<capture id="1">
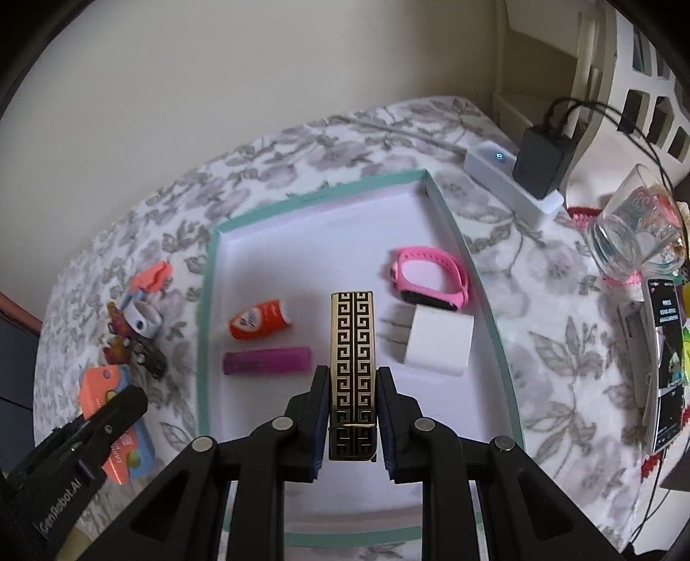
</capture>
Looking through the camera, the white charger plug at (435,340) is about 0.164 m away.
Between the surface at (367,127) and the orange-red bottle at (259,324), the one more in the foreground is the orange-red bottle at (259,324).
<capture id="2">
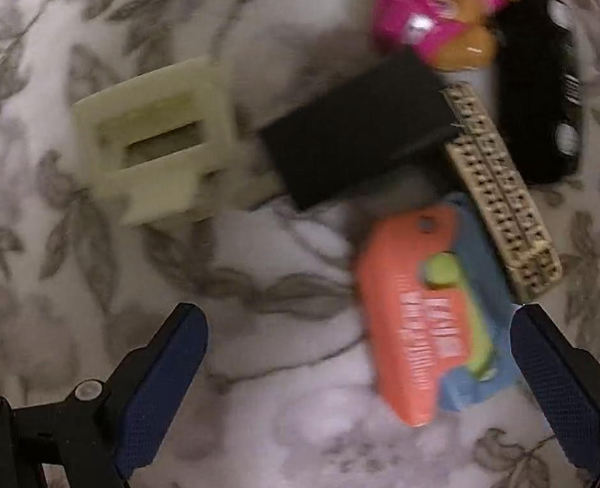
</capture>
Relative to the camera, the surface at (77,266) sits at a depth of 0.140 m.
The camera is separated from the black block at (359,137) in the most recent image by 0.098 m.
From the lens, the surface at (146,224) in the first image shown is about 0.357 m away.
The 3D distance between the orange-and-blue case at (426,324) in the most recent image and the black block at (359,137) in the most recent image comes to 0.059 m.
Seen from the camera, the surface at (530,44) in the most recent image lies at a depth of 0.103 m.
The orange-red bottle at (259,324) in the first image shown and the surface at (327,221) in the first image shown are 0.122 m apart.
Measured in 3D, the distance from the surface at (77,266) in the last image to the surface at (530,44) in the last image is 0.186 m.
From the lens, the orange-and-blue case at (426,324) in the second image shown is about 0.113 m away.
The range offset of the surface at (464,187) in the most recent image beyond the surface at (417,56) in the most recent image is 0.026 m.
